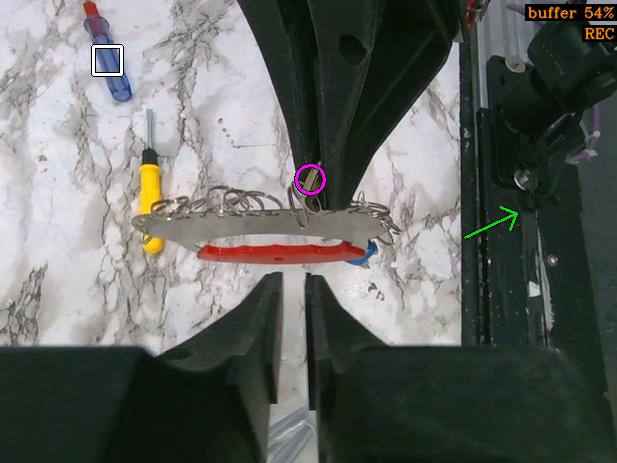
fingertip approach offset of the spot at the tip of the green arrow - 21.2cm
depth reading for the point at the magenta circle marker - 15.4cm
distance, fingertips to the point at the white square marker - 35.5cm
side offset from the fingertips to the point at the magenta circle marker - 0.6cm to the right
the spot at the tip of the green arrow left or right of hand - Right
